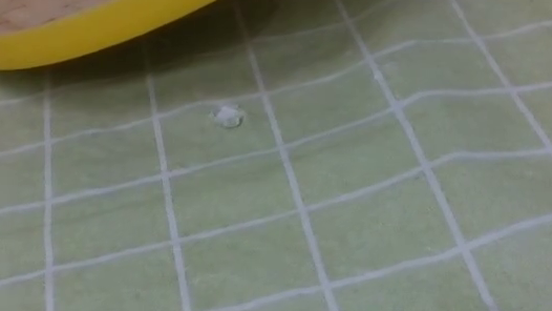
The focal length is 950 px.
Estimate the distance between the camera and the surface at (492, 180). 34.4 centimeters
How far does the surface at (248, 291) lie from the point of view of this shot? 32.1 centimeters
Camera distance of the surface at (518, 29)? 41.9 centimeters
